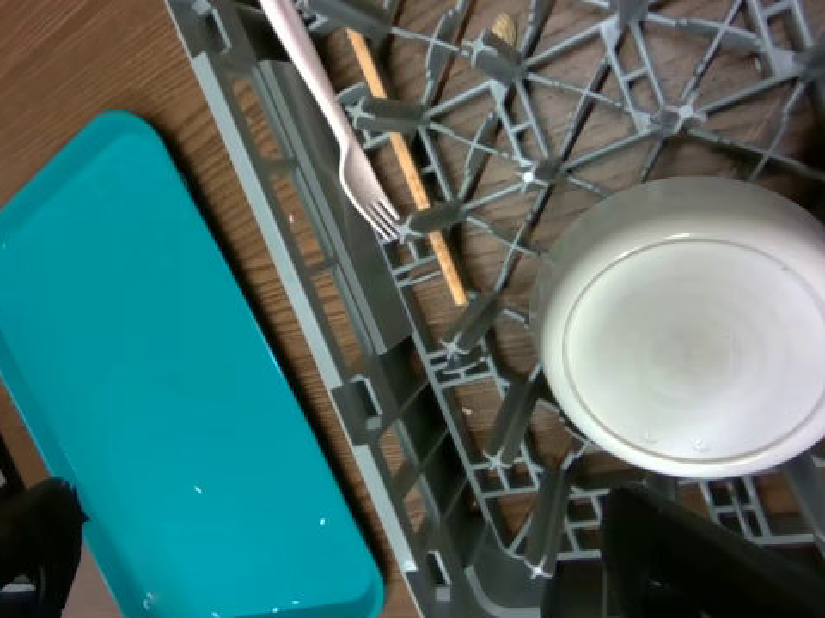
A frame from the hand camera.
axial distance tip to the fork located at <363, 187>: 23.2 cm
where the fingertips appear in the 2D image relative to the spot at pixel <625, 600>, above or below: above
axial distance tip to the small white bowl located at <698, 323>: 9.7 cm
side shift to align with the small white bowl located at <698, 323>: 12.0 cm to the right
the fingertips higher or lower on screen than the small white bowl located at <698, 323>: lower
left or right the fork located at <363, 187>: right
